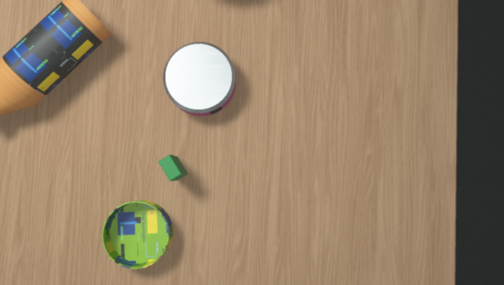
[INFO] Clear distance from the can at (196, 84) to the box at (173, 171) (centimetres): 5.3
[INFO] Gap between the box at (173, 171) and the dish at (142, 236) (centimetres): 3.7
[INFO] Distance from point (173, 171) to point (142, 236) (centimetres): 10.3
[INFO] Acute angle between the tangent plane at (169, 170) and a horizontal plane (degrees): 0
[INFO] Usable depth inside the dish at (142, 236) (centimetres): 2.6
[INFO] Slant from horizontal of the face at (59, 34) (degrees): 15
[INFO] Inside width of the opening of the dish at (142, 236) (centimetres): 7.4
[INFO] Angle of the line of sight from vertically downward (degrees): 4
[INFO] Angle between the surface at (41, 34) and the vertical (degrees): 78
